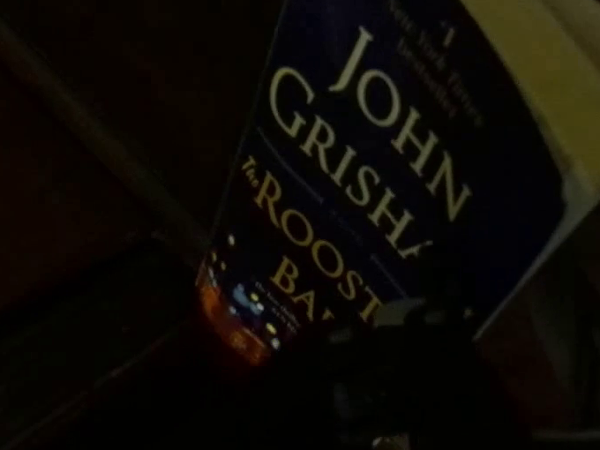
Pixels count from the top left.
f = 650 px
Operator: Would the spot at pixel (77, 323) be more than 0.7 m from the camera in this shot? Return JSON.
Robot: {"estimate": false}
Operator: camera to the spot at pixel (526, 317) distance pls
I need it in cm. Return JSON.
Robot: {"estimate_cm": 22}
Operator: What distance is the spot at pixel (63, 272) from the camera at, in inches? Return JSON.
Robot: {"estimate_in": 12}
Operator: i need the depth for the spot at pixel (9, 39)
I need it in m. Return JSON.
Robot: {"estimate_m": 0.34}
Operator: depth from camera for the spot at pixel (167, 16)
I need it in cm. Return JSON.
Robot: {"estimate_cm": 27}
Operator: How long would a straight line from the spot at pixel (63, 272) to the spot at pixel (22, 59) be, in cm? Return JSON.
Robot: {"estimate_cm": 12}
